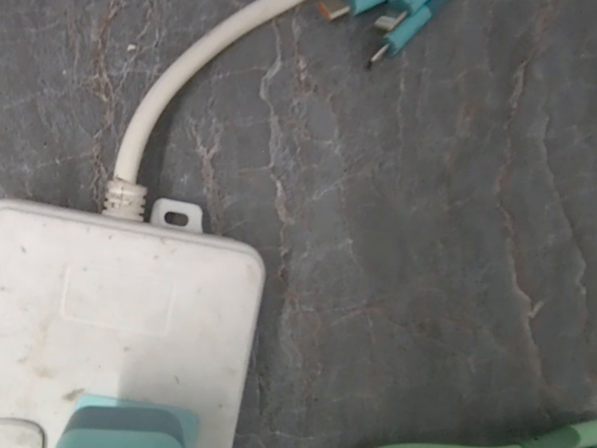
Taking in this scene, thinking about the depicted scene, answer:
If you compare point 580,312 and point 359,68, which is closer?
point 359,68

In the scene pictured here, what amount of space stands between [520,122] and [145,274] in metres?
0.139

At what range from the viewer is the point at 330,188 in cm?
19.0

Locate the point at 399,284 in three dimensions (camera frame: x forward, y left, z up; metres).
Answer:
(0.201, -0.030, -0.019)

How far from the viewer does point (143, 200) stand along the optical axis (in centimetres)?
15.0

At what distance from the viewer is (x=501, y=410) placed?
0.718 ft

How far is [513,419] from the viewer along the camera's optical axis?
0.221 meters

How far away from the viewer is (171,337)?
13.8 cm

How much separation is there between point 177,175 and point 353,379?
8.8 centimetres

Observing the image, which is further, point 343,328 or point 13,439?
point 343,328

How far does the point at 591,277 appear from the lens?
23.0 cm

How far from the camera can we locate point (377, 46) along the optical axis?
0.195 metres

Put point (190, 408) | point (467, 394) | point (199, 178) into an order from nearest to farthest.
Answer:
1. point (190, 408)
2. point (199, 178)
3. point (467, 394)

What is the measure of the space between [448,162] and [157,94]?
0.100m

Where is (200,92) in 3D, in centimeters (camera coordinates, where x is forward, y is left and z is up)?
(17.1, 3.1, 3.9)

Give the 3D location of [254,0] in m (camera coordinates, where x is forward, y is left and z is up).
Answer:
(0.178, 0.015, 0.064)

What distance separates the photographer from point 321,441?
0.630 feet

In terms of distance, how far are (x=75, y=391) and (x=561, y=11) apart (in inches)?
7.55

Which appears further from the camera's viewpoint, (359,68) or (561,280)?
(561,280)

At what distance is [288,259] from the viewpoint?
0.185 m

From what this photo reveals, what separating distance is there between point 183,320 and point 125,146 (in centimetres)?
5.0

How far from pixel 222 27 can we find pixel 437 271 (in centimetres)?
10.4

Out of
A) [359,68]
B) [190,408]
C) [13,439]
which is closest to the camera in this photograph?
[13,439]
